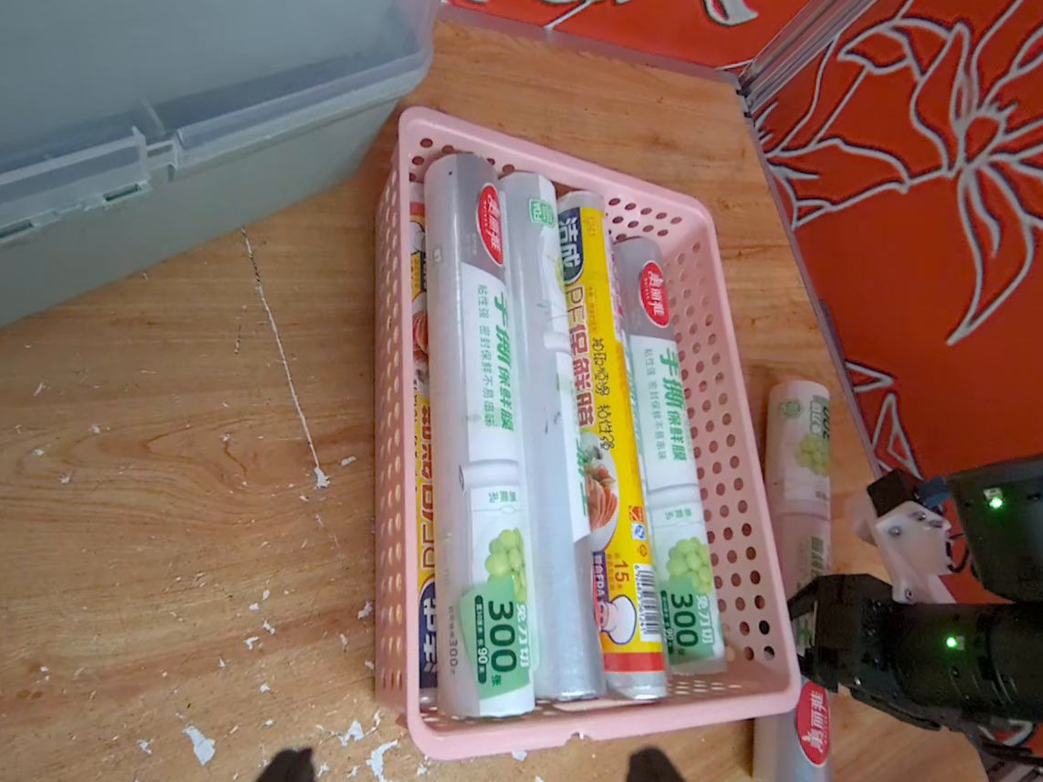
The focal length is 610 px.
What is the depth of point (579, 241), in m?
0.412
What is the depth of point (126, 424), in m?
0.330
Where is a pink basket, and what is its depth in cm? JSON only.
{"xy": [757, 687], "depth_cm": 37.3}
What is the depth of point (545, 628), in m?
0.314
